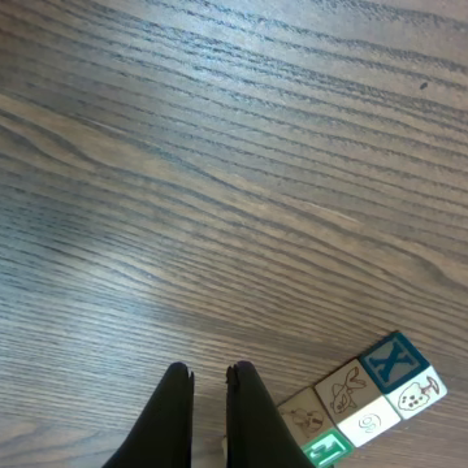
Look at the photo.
Query: If the picture were flipped upside down, would the blue-printed block at column 394, row 363 be above the green block at column 328, row 449?
Result: no
Query: If the image were cropped to keep only x >= width / 2, would the green block at column 328, row 449 be cut out?
Result: no
